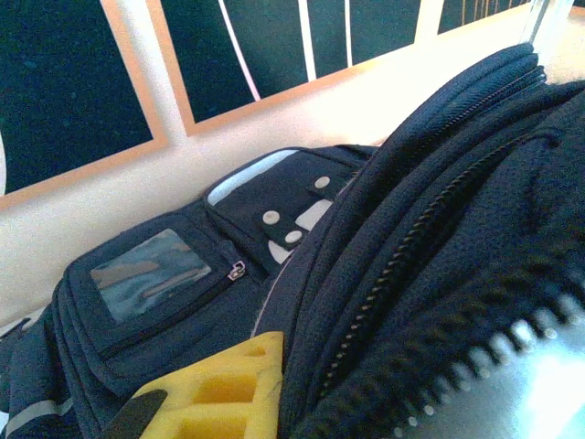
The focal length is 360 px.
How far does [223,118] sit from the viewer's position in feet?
1.22

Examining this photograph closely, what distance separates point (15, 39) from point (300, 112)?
0.27m

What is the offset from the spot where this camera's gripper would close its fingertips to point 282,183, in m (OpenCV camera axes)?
(-0.009, -0.072, 0.267)

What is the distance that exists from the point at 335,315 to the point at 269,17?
343mm

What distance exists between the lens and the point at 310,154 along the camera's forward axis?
398mm

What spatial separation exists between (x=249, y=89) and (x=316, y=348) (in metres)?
0.35

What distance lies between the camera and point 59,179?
0.32m

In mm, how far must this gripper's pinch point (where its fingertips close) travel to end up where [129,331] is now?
210

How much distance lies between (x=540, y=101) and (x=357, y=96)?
0.40 meters

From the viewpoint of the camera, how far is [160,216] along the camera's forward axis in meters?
0.38

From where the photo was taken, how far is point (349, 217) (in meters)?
0.09

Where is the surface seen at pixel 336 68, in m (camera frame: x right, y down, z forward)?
(0.053, -0.178, 0.418)

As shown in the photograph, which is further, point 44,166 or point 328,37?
point 328,37

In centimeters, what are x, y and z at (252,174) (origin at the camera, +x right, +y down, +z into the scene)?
(-4.1, -5.1, 39.1)

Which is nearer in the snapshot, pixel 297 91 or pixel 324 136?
pixel 297 91

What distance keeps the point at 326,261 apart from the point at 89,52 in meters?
0.29

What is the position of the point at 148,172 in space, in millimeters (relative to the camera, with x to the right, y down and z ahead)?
(-142, -49, 359)

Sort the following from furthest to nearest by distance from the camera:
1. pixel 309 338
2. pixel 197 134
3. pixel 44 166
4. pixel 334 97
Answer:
pixel 334 97 → pixel 197 134 → pixel 44 166 → pixel 309 338

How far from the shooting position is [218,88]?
351mm

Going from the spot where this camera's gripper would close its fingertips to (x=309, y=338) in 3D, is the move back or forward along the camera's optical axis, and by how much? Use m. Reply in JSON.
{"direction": "back", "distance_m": 0.024}

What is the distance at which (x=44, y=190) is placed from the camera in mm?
313

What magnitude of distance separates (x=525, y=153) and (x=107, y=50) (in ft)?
1.01

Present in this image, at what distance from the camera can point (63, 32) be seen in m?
0.26

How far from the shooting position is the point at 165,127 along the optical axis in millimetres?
344

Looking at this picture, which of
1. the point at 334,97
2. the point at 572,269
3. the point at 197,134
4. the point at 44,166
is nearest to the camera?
the point at 572,269

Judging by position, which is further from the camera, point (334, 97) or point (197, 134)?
point (334, 97)

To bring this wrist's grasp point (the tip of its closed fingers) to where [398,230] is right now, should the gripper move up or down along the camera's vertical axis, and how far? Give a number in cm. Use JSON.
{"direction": "up", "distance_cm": 3.2}
